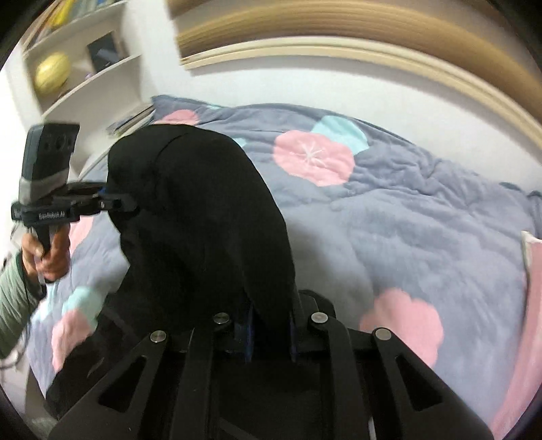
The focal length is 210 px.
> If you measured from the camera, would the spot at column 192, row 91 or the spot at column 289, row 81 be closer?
It looks like the spot at column 289, row 81 is nearer.
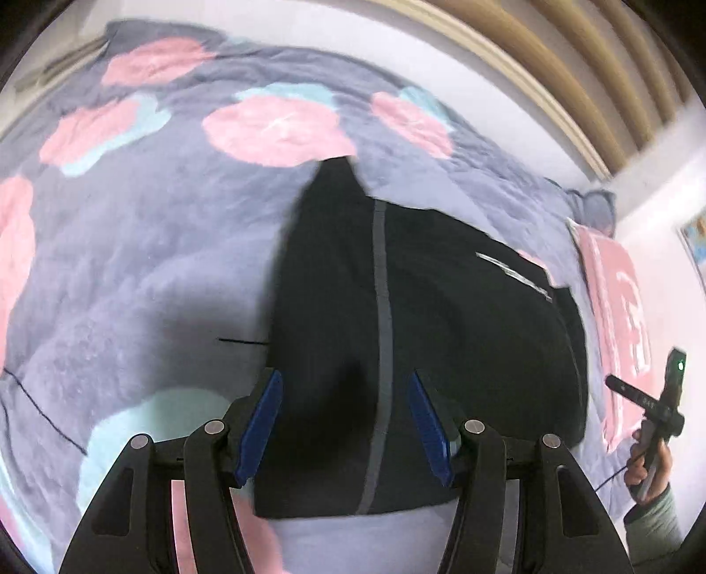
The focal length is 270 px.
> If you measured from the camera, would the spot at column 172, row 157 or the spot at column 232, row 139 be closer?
It looks like the spot at column 172, row 157 is nearer.
